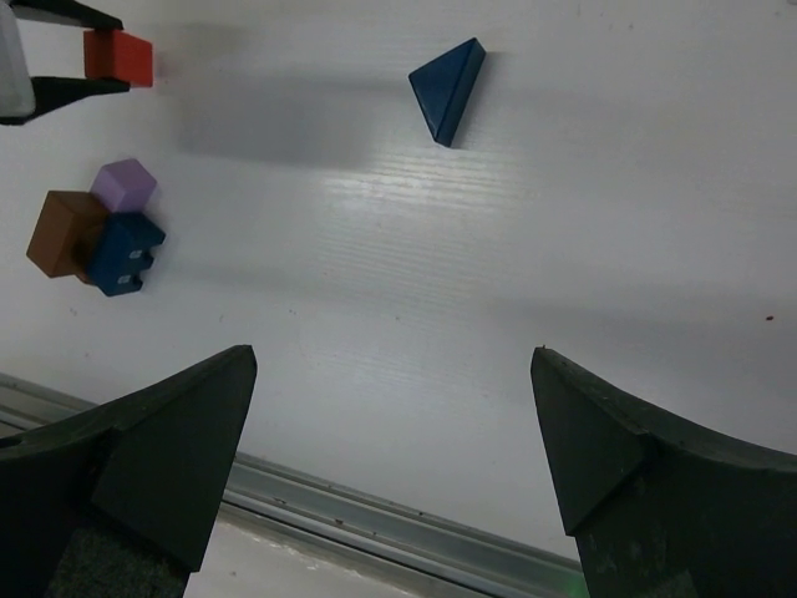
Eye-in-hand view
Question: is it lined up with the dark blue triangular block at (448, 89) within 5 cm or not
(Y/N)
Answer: Y

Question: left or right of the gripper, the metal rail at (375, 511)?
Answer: left

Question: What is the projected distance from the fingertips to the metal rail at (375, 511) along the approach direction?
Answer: 3.0 cm

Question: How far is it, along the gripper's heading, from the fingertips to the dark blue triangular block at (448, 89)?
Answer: 17.2 cm

